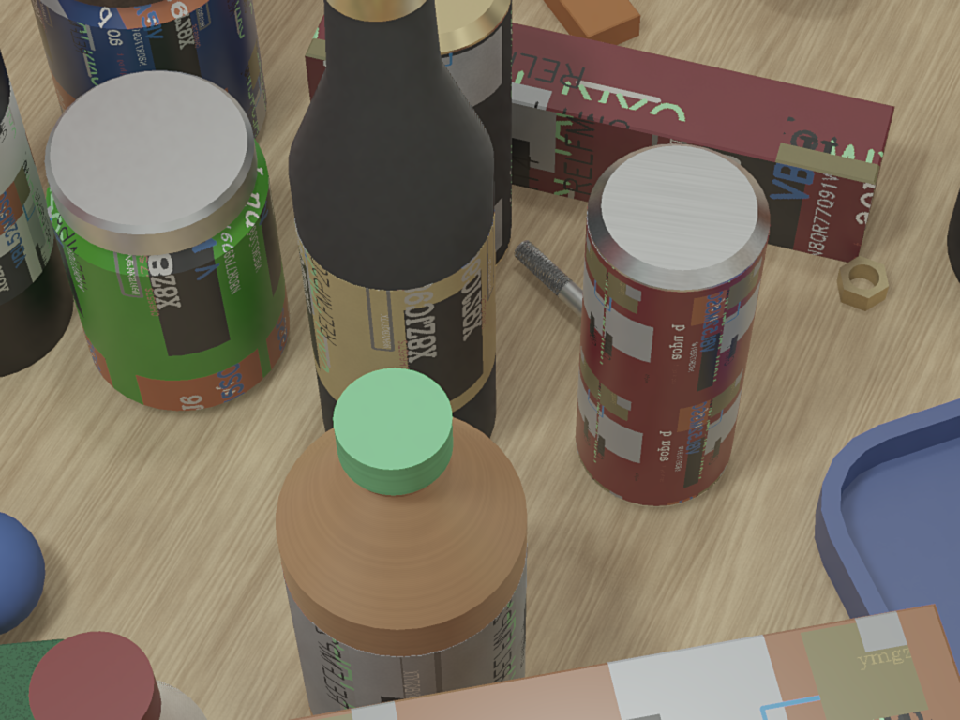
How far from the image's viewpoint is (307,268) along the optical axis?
2.084ft

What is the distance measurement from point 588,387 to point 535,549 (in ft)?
0.209

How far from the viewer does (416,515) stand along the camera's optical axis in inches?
21.44

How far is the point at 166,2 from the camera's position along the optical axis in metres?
0.707

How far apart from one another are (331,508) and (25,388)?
223 mm

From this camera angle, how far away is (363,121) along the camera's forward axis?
0.576 metres

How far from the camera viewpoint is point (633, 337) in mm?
625

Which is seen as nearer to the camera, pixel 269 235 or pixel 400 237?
pixel 400 237

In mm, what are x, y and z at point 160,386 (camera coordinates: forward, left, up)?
(713, 107, -9)

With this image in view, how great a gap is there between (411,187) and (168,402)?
6.71 inches

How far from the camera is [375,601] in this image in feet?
1.821

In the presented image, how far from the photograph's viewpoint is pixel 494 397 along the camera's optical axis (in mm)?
714

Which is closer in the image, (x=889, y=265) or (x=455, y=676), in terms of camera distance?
(x=455, y=676)

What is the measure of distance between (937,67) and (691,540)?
0.231 metres

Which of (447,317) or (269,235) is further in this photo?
(269,235)

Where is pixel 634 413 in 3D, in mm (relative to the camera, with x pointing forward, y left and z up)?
(659, -48, -17)

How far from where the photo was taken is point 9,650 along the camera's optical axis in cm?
65.5
